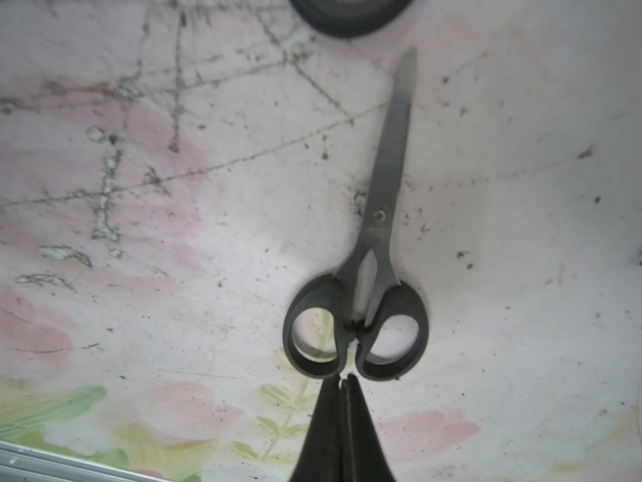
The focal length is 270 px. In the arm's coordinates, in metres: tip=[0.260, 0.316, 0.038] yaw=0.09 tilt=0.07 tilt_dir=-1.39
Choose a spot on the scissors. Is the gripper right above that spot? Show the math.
Scissors: pixel (328, 292)
Where the gripper would land: (338, 339)
Gap right in the picture ≈ -0.004 m
Gap up in the picture ≈ 0.024 m
Picture right, in the arm's axes = (cos(yaw), sin(yaw)) = (cos(0.09), sin(0.09)) = (0.996, 0.090)
Picture up, in the arm's axes = (-sin(yaw), cos(yaw)) = (-0.090, 0.996)
Move = gap right × picture right + gap up × picture up = -0.004 × (0.996, 0.090) + 0.024 × (-0.090, 0.996) = (-0.006, 0.024) m
New position = tip + move = (0.260, 0.316) + (-0.006, 0.024) = (0.254, 0.340) m
Length of the move = √((-0.006)² + 0.024²) = 0.025 m
Lined up (within 0.02 m)? 0.025 ≥ 0.02, so no
